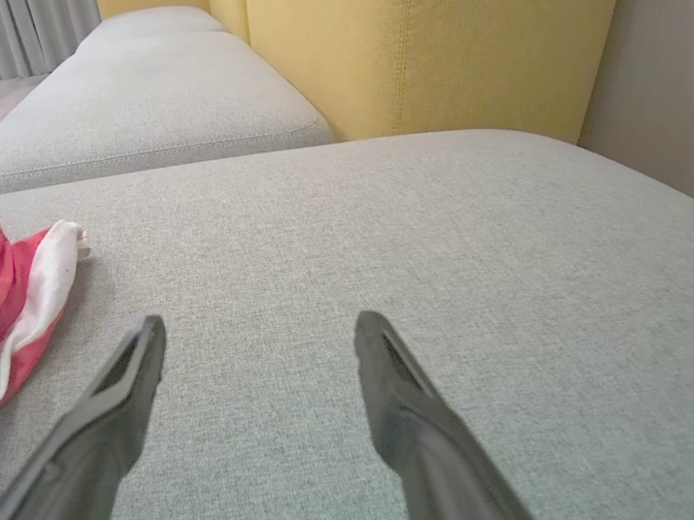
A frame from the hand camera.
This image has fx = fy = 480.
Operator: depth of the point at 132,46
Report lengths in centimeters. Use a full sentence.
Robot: In this image, the depth of the point at 132,46 is roughly 124.1 centimeters.
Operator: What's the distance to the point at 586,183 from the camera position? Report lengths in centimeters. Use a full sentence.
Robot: The point at 586,183 has a depth from the camera of 41.3 centimeters.
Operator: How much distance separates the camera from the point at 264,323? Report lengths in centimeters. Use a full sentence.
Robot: Looking through the camera, the point at 264,323 is about 24.5 centimeters away.
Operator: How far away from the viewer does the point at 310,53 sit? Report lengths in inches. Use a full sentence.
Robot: Measured from the camera, the point at 310,53 is 35.2 inches away.
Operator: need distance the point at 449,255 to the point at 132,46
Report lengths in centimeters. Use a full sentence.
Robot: distance from the point at 449,255 to the point at 132,46 is roughly 127.2 centimeters
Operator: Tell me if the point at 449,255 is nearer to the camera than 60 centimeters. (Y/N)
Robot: Y
